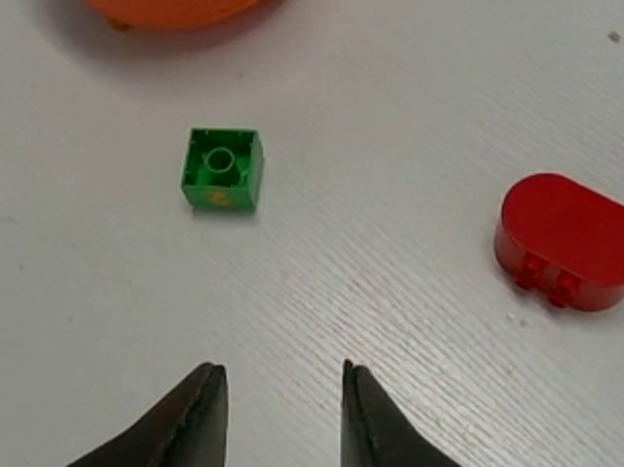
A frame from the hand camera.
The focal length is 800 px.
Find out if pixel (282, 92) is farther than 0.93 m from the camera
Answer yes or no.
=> No.
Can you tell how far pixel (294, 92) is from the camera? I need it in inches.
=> Close to 16.1 in.
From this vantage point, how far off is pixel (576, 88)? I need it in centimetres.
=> Roughly 39.3 cm.
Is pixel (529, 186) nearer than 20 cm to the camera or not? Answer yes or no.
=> No.
